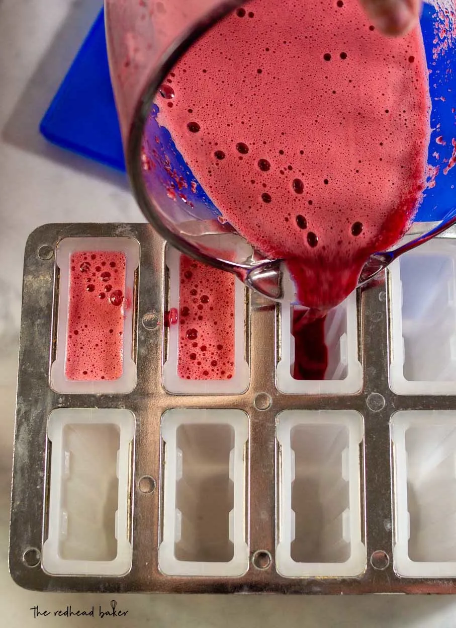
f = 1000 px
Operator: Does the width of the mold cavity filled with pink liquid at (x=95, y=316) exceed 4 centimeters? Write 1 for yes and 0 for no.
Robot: 0
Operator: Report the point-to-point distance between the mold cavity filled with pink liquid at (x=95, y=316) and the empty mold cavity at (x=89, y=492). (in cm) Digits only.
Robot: 7.0
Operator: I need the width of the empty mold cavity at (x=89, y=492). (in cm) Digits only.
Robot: 2.9
